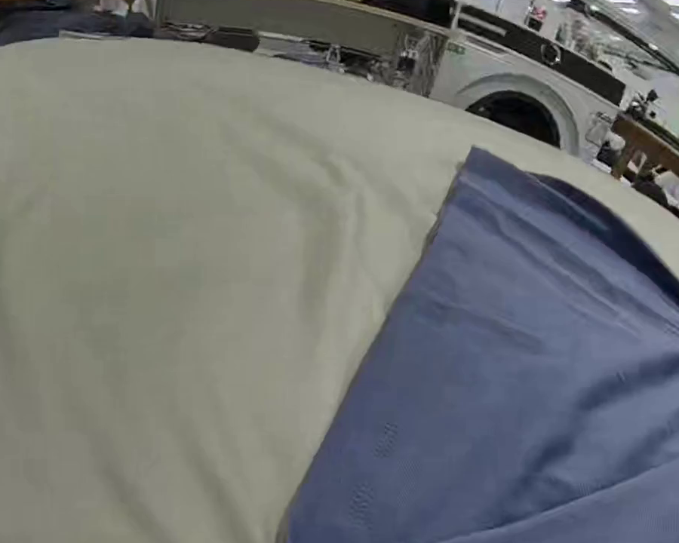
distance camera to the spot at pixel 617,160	131.2 cm.
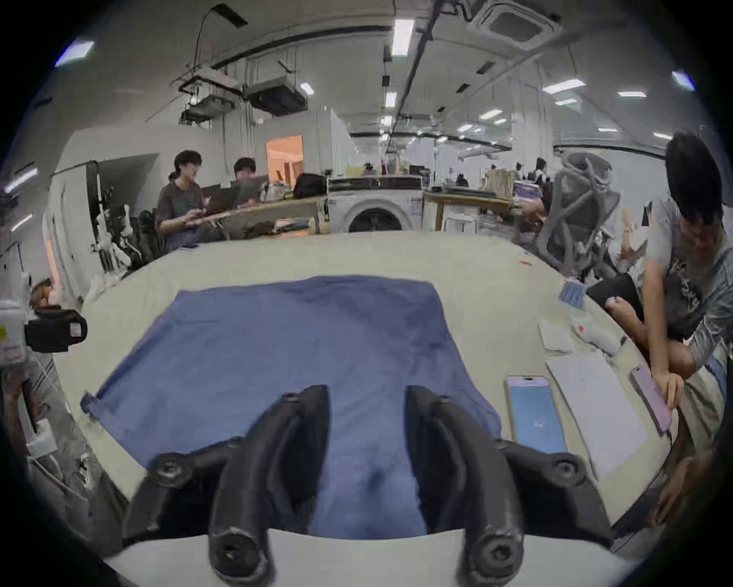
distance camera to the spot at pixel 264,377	26.6 cm.
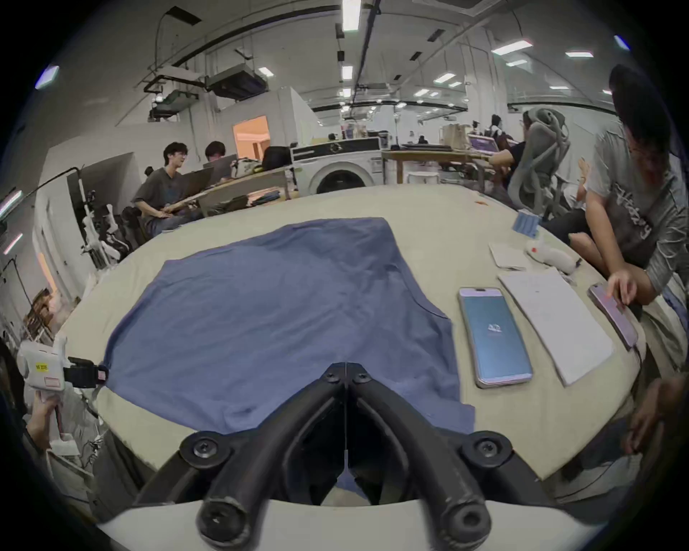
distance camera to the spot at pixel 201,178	117.7 cm.
